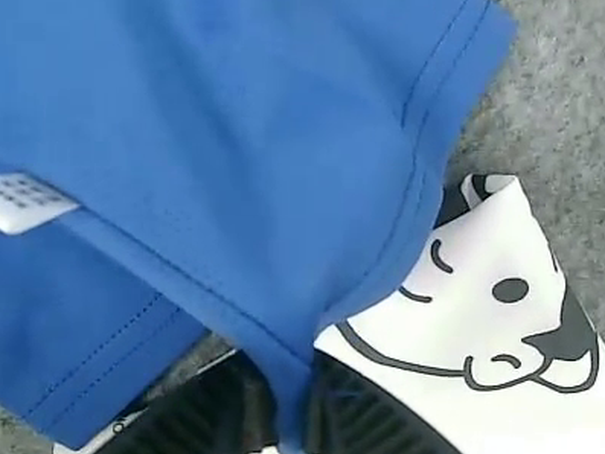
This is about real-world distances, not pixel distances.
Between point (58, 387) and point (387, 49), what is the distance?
121 mm

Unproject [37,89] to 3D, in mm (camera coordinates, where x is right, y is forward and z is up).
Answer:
(-59, 157, 31)

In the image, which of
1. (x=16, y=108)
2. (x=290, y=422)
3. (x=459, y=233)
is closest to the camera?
(x=290, y=422)

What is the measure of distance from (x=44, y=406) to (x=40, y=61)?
0.285 feet

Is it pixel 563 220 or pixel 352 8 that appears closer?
pixel 352 8

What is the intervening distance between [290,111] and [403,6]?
4.0 centimetres

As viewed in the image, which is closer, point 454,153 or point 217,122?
point 217,122

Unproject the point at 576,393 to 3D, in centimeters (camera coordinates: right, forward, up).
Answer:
(8.9, 22.1, -5.4)

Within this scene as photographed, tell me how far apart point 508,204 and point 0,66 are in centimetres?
13.4

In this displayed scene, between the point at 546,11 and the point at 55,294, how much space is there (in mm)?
155

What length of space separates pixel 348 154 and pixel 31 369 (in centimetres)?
9.8

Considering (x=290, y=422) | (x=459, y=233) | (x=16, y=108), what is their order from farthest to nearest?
1. (x=459, y=233)
2. (x=16, y=108)
3. (x=290, y=422)

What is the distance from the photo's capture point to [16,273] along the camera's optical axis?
17.6 centimetres

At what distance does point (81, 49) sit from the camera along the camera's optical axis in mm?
157

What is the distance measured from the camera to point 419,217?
0.17m

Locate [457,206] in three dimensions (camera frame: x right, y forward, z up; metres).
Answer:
(0.046, 0.201, 0.006)

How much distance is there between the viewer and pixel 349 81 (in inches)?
6.62

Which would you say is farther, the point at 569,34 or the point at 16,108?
the point at 569,34

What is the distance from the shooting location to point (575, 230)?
220 mm

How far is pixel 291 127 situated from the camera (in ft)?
0.53

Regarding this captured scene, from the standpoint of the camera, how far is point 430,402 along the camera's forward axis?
0.720ft

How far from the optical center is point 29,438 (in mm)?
213

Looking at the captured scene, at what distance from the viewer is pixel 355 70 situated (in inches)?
6.65
